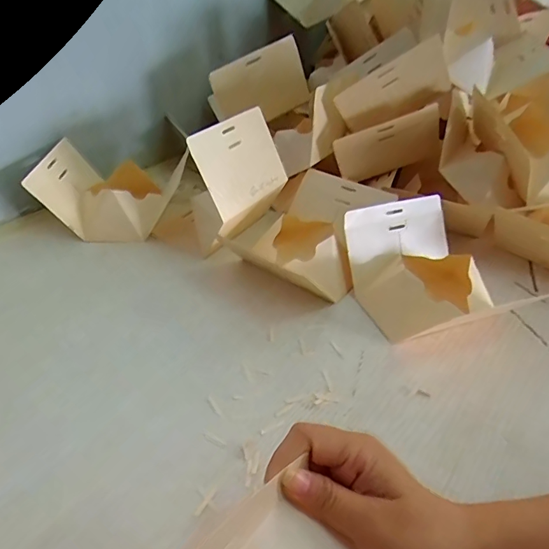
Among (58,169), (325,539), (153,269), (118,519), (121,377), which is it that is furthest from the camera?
(58,169)

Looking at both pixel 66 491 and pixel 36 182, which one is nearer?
pixel 66 491

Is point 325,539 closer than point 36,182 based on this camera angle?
Yes

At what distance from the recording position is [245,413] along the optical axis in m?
0.365

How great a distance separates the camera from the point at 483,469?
338 mm

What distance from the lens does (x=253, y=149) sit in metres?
0.520

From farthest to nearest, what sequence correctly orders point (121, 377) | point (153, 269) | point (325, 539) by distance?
1. point (153, 269)
2. point (121, 377)
3. point (325, 539)

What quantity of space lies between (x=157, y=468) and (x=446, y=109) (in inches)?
20.07

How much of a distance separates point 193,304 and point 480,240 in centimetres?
36.0

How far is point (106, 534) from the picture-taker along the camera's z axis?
11.68 inches

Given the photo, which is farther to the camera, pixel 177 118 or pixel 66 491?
pixel 177 118

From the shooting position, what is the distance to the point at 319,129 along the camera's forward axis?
542 mm

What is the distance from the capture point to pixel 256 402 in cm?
37.5

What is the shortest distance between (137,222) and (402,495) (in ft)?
1.429

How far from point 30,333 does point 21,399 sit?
2.78 inches

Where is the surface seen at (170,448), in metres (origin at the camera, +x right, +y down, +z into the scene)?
(-0.079, 0.131, 0.341)

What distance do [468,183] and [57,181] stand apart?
495mm

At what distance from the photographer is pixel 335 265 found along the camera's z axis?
0.473 metres

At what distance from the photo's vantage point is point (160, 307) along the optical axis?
45.4 cm

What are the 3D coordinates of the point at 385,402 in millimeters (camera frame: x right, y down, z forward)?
(93, 108, 380)

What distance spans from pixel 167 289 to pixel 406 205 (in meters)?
0.275

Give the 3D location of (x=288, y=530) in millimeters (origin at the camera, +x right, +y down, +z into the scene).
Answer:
(7, 127, 224)

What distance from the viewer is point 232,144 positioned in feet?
1.624
